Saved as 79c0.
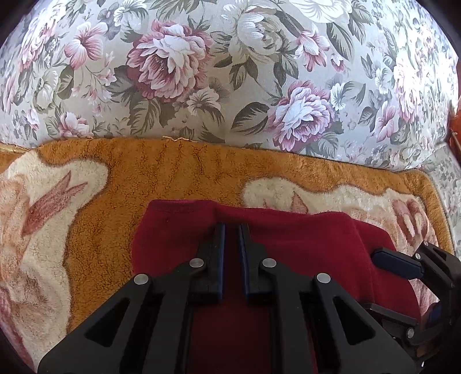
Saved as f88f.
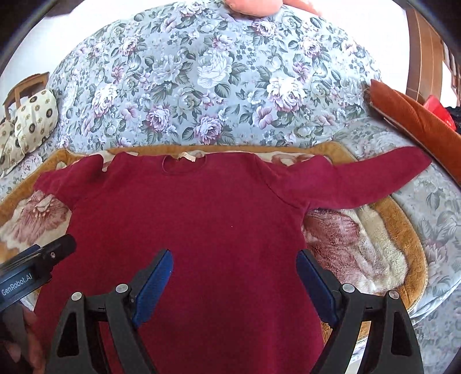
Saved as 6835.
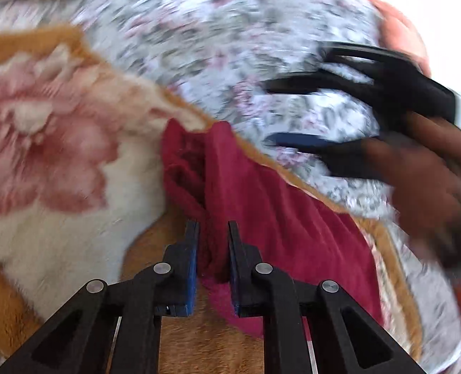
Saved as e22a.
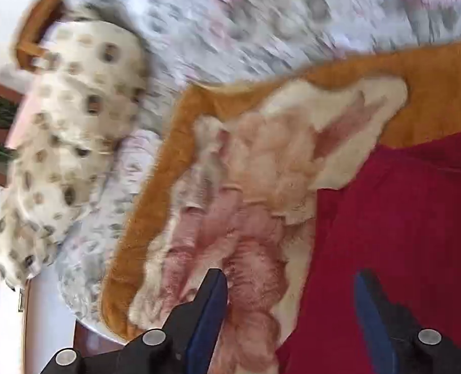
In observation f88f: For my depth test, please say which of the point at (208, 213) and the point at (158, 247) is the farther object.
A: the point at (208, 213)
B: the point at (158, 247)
A
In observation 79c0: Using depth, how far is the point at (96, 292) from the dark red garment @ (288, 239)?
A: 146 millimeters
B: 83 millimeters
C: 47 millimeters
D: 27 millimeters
A
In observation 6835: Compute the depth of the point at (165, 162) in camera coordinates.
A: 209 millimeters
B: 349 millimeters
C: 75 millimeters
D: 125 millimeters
A
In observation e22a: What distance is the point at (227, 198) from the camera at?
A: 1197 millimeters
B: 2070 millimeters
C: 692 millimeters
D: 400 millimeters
D
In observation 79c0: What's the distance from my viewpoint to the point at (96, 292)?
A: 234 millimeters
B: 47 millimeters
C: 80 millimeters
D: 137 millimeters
C
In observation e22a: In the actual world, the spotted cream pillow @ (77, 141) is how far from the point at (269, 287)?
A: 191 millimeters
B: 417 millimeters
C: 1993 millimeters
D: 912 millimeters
B
